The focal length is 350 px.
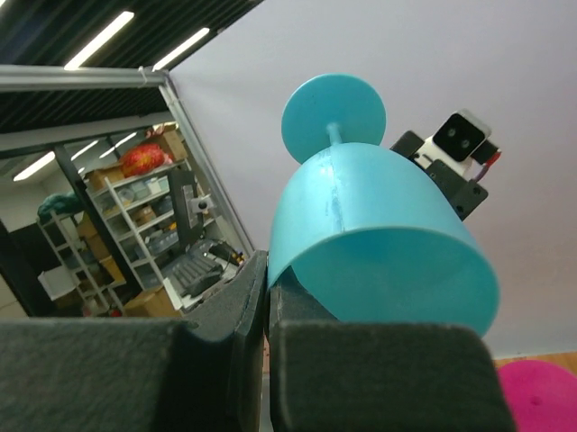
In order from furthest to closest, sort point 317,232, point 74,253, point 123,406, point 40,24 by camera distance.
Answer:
point 74,253 → point 40,24 → point 317,232 → point 123,406

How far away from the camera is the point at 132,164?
4114mm

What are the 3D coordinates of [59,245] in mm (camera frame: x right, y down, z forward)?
(-2656, 372, 4068)

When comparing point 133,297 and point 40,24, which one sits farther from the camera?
point 133,297

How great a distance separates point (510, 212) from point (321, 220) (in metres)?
0.767

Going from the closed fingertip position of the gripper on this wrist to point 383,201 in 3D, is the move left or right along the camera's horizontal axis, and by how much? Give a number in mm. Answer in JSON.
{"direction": "right", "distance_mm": 37}

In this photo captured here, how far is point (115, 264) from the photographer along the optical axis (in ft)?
13.481

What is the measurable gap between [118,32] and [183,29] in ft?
2.395

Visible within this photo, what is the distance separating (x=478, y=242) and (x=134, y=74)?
87.0 cm

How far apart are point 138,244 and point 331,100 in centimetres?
435.3

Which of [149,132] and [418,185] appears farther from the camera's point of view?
[149,132]

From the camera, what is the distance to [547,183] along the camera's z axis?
2.244 ft

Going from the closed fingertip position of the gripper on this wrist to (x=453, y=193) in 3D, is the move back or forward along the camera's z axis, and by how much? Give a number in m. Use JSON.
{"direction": "forward", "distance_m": 0.189}

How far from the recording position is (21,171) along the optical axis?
3996mm

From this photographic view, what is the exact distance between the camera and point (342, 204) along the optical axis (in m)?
0.114

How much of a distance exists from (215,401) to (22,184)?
16.179ft

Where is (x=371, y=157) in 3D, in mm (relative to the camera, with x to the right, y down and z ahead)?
(34, -22, 138)

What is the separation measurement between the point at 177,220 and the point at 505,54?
0.766 meters

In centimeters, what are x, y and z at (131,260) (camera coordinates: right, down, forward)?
(-184.5, 56.1, 416.6)

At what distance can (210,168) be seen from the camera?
3.138 ft

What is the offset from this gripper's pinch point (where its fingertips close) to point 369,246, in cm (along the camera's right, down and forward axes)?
(4.7, -0.4, 2.2)

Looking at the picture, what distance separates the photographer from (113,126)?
4376mm

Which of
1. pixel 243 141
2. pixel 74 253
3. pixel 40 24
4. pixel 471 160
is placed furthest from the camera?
pixel 74 253

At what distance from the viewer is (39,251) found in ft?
12.884

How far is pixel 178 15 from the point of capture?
3156 millimetres

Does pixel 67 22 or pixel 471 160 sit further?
pixel 67 22

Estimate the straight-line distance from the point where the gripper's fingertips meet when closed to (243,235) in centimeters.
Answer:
84.5
